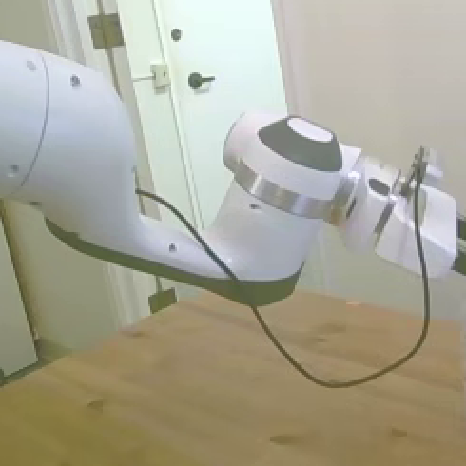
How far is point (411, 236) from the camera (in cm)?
71.1
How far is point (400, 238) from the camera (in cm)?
71.5
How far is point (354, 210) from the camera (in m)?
0.751
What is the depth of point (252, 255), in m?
0.694
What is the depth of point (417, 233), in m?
0.709
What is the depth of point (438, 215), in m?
0.794
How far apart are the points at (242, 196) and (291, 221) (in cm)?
5.2
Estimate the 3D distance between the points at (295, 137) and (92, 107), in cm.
20.3
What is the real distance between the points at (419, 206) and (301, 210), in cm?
16.9
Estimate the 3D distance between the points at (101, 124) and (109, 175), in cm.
4.1
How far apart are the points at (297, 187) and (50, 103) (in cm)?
23.5
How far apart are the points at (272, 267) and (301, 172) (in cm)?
9.6
